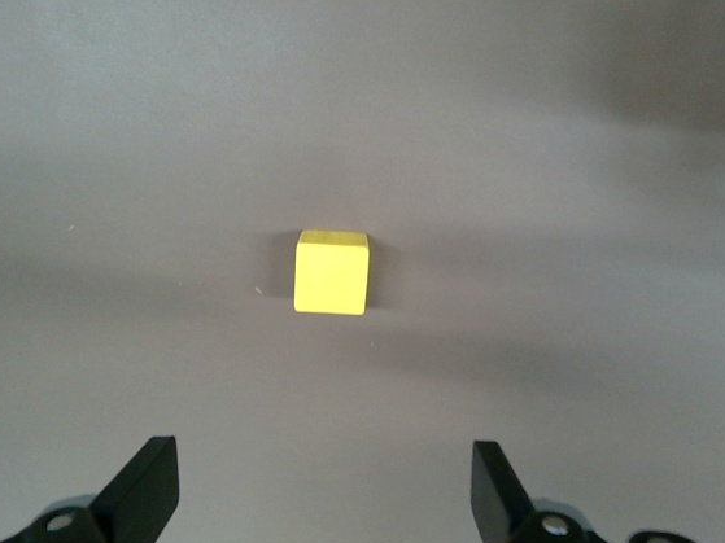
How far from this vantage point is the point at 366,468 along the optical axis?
0.45m

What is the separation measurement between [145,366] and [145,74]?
22.8cm

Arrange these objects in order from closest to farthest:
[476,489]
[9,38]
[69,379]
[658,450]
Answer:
[476,489]
[9,38]
[69,379]
[658,450]

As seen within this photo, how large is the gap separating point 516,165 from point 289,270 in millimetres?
190

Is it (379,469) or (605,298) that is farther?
(379,469)

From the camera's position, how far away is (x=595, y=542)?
0.11 meters

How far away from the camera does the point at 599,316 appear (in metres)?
0.41

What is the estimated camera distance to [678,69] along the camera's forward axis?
0.36m

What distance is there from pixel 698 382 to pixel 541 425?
0.453ft

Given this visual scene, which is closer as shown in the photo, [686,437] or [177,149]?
[177,149]

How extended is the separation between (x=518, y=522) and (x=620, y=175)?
33.7 cm

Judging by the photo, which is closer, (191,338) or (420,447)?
(191,338)

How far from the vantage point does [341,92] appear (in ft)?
1.18

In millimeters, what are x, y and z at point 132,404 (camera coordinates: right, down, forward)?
(-195, 114, 425)

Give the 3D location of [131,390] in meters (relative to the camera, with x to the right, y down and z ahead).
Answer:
(-0.194, 0.101, 0.421)

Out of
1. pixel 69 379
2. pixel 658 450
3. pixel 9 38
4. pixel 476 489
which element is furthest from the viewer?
pixel 658 450

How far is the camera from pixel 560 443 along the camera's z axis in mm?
441

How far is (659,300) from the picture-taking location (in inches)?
15.97

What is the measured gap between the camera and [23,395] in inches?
16.57

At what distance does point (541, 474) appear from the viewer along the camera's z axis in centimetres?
44.9

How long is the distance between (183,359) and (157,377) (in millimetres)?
29

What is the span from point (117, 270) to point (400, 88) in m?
0.26

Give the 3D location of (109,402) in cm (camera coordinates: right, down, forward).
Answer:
(-21.5, 11.1, 42.4)
